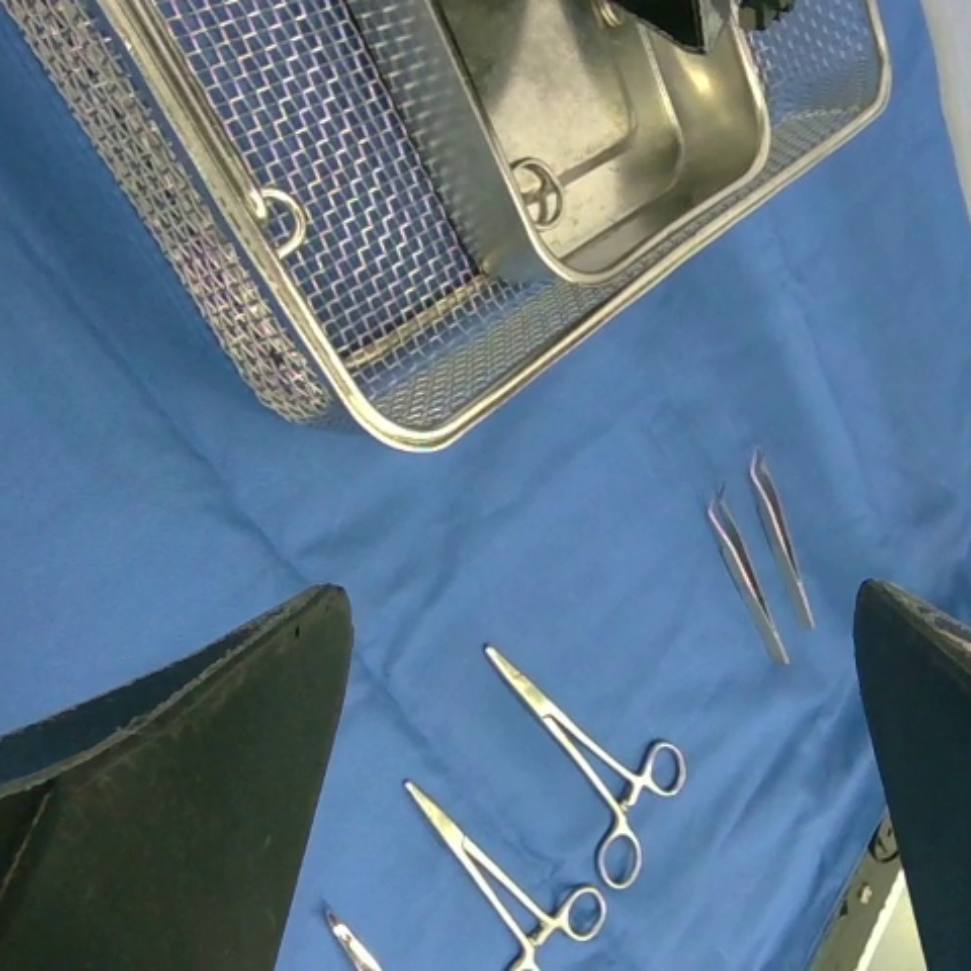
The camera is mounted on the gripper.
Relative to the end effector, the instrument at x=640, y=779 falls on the right.
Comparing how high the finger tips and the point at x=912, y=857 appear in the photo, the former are higher.
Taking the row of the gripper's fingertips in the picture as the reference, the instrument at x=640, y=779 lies below it.
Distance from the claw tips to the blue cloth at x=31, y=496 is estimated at 17.5 cm.
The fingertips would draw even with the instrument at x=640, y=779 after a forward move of 7.2 cm.
